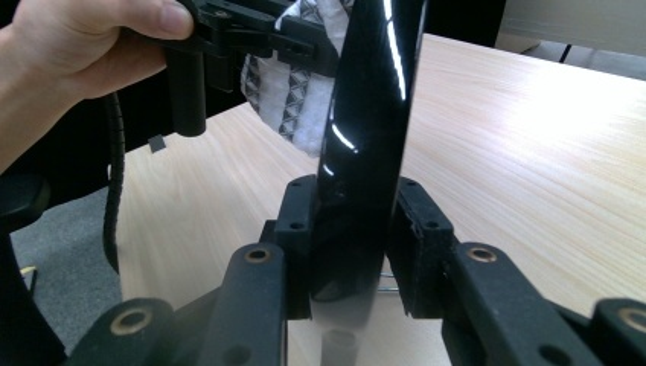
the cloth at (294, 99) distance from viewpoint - 19.1cm
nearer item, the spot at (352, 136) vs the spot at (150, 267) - the spot at (352, 136)
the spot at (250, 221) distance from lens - 33.0cm
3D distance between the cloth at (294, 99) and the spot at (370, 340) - 16.5cm
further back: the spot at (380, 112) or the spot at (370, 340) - the spot at (370, 340)
